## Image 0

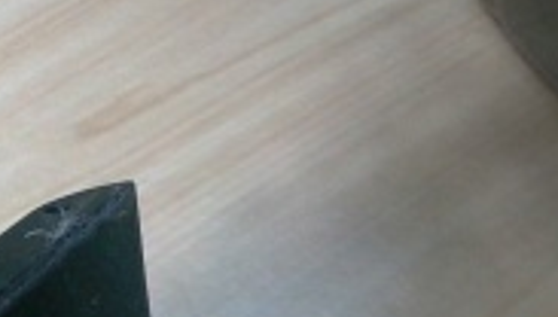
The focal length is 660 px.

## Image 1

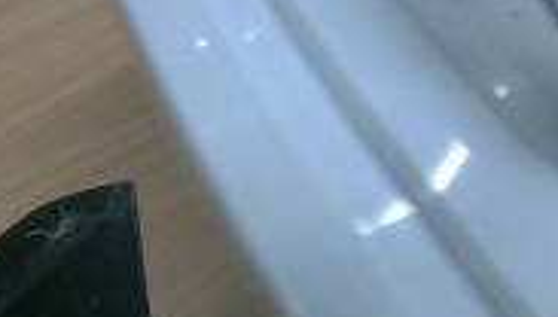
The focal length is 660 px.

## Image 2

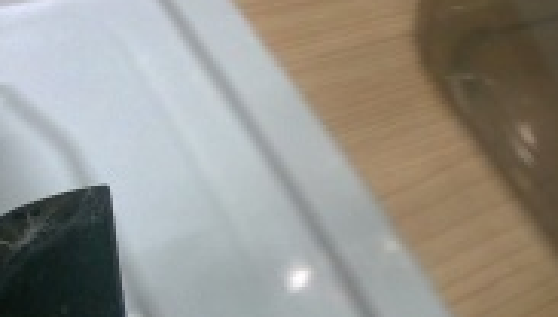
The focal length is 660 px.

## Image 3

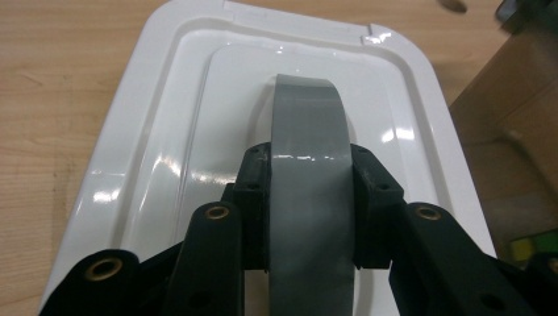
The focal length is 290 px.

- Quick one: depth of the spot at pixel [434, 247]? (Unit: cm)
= 6.1
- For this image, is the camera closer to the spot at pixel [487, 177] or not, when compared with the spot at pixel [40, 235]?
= No.
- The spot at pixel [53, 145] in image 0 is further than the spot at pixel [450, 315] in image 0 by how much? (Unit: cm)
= 4.7
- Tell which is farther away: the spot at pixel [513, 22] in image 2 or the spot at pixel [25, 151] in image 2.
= spot at pixel [513, 22] in image 2
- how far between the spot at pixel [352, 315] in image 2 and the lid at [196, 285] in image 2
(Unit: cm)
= 4.0
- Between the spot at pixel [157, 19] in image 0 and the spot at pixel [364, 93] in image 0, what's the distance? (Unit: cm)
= 6.5
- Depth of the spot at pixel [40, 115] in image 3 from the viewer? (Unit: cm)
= 20.5
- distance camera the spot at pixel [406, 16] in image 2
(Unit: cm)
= 22.9
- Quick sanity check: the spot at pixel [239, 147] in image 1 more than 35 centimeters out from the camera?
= No.
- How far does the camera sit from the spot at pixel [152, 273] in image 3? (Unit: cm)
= 6.4
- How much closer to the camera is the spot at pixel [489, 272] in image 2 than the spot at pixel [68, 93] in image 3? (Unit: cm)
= 4.5
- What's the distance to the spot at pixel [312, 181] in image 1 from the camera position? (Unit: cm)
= 14.9
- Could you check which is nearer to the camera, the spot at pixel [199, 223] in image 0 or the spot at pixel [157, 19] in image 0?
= spot at pixel [199, 223] in image 0
